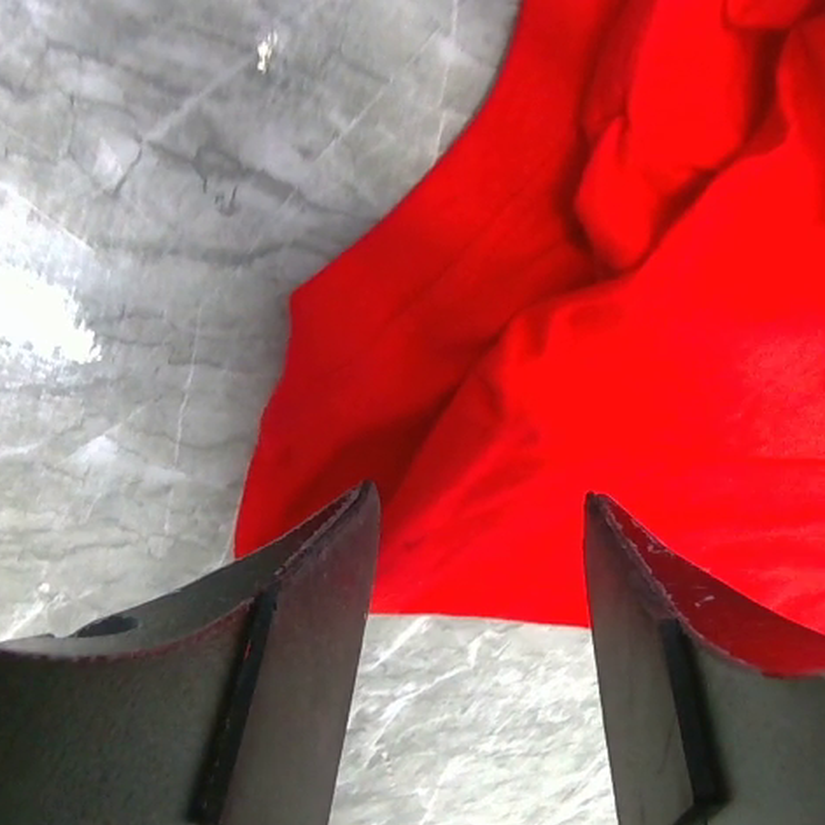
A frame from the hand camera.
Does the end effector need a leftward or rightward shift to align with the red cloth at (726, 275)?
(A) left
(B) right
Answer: (B) right
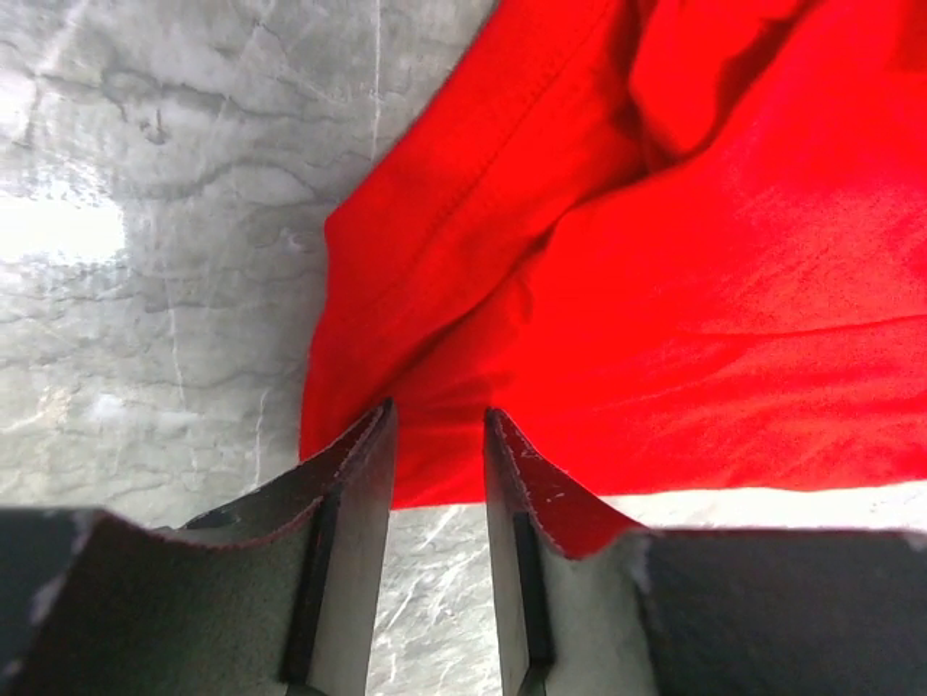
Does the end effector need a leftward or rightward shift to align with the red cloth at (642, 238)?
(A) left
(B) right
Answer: (B) right
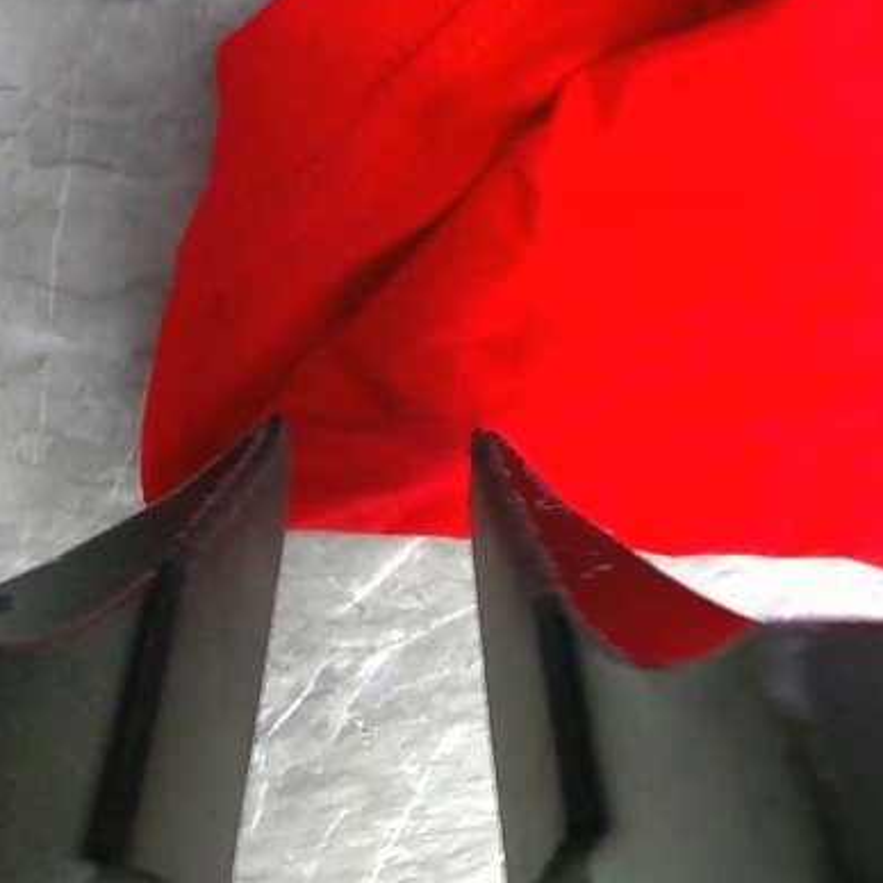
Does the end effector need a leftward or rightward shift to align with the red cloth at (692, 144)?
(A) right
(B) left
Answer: (A) right
